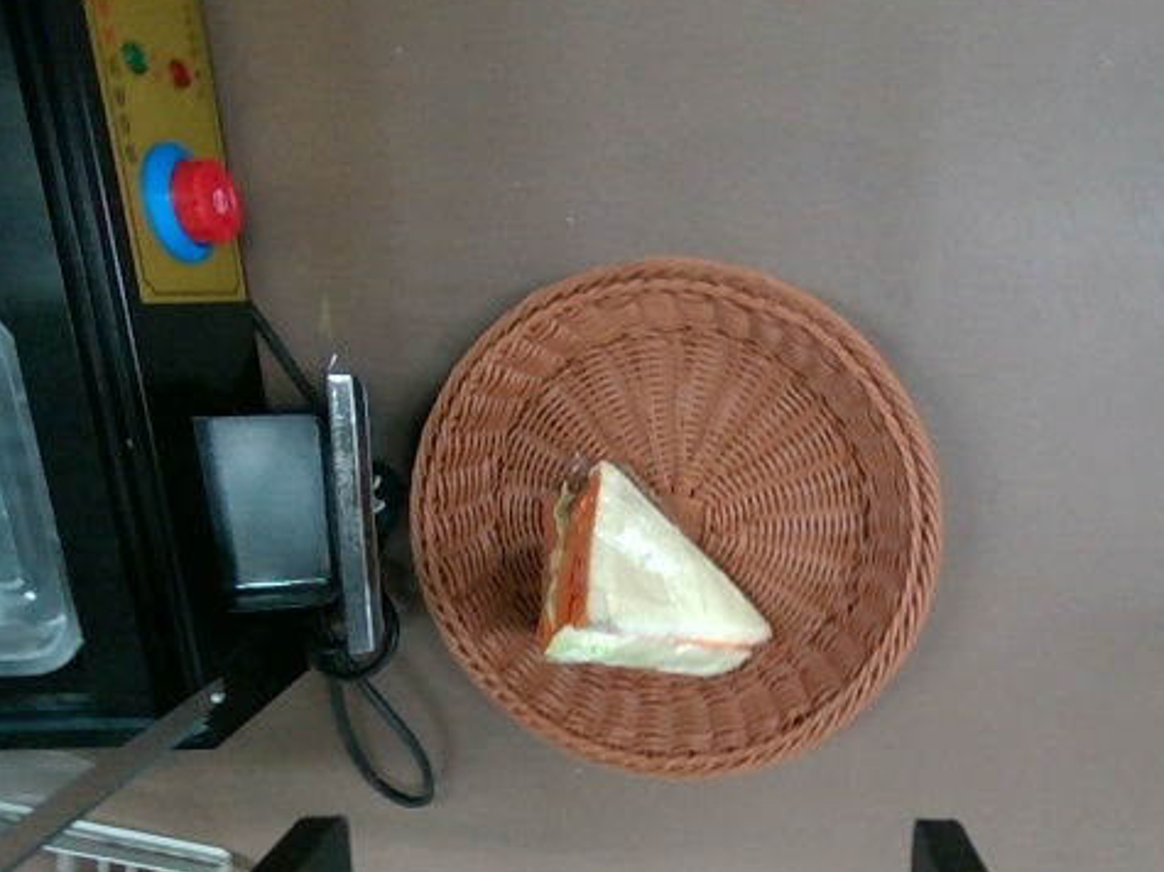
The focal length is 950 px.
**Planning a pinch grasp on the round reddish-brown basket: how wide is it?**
about 0.290 m

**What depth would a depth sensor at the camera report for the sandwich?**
about 0.486 m

